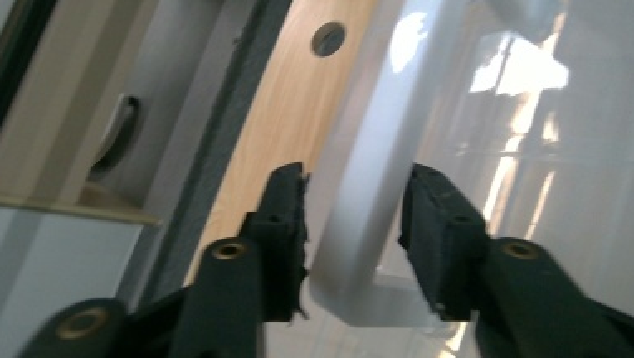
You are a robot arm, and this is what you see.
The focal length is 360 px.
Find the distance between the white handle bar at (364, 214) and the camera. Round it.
Approx. 0.1 meters.
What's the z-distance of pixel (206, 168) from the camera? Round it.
Approx. 1.4 meters.
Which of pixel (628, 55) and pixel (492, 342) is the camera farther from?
Pixel (628, 55).
